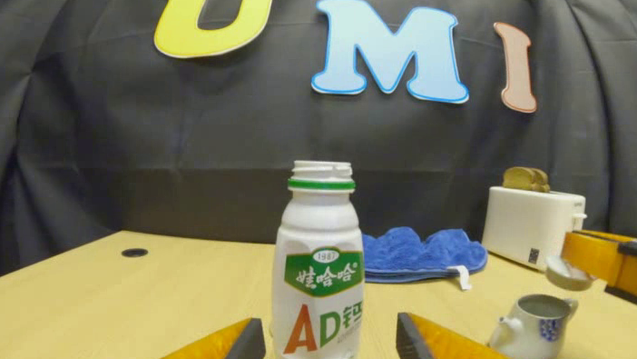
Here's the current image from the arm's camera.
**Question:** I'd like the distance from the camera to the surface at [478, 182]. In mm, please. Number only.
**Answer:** 626

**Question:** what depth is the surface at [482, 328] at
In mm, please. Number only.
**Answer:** 272

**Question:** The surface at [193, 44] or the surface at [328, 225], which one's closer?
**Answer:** surface at [328, 225]

